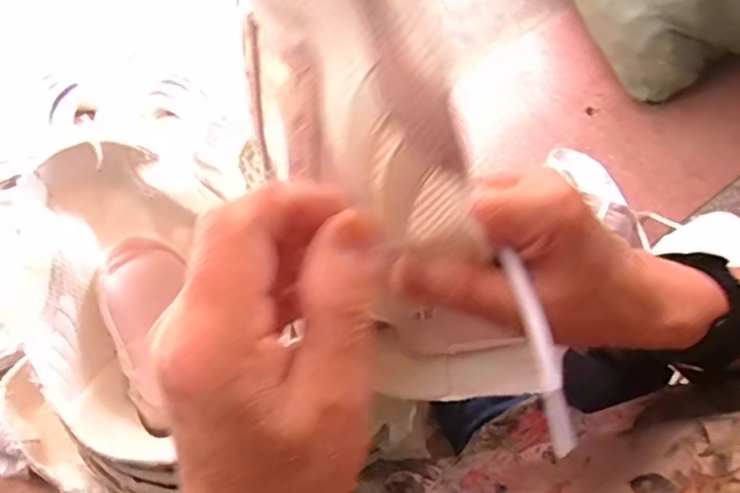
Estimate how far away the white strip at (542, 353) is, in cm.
21.1
